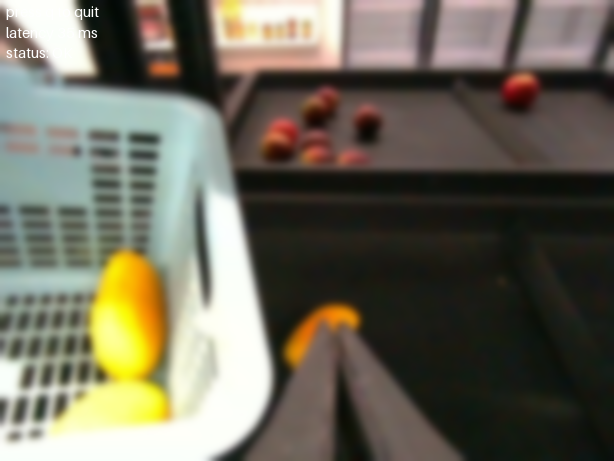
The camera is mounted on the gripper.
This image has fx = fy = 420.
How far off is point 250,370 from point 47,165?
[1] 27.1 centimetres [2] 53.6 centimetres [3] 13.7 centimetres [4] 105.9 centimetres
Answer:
1
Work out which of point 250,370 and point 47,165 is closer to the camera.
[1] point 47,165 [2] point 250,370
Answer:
2
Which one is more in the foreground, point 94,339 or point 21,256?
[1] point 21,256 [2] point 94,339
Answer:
2
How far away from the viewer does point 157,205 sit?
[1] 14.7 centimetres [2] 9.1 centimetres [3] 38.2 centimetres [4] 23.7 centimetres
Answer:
3
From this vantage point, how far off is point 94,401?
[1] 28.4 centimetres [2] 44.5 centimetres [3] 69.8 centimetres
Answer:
1
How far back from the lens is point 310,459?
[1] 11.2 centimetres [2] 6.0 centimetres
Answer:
2
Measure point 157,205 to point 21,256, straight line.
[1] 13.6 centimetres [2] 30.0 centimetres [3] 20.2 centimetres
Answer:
1
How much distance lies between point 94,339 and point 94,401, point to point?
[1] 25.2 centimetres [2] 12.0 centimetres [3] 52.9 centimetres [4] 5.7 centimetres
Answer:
4
